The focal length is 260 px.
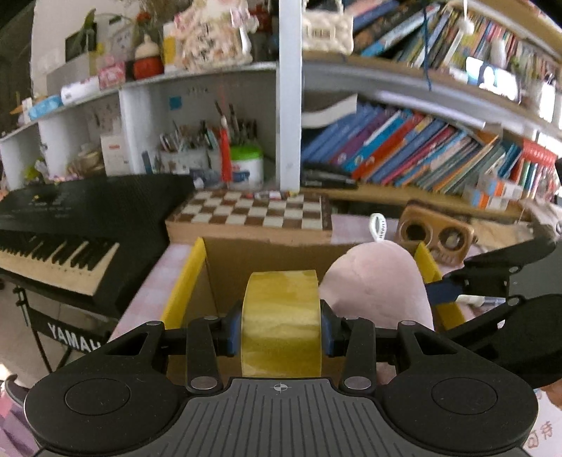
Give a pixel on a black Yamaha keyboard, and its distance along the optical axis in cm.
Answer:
(70, 225), 44.0 cm

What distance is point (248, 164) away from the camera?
577 millimetres

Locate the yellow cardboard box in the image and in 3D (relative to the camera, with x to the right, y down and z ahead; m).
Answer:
[183, 281], at (-0.084, 0.033, 0.209)

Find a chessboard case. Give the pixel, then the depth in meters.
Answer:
[253,214], 0.446 meters

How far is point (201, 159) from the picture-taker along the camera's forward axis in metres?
0.653

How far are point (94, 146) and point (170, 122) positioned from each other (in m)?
0.300

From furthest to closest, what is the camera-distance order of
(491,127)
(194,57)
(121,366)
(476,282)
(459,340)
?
1. (491,127)
2. (194,57)
3. (476,282)
4. (459,340)
5. (121,366)

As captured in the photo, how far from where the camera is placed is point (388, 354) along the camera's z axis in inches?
3.50

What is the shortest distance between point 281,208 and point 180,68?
34.0cm

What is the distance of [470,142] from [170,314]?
0.707 metres

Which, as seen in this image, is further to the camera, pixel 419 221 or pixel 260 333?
pixel 419 221

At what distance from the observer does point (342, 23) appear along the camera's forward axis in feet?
1.136

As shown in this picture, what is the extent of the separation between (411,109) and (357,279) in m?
0.523

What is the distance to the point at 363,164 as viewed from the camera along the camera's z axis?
56.7 cm

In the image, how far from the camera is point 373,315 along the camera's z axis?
0.147m

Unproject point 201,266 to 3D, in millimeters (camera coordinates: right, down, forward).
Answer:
(-80, 23, 251)

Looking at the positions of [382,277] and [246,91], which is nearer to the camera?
[382,277]

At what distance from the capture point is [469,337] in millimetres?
92

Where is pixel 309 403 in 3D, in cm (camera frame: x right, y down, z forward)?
(0.6, 3.7, 5.3)

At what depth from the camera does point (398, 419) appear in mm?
44
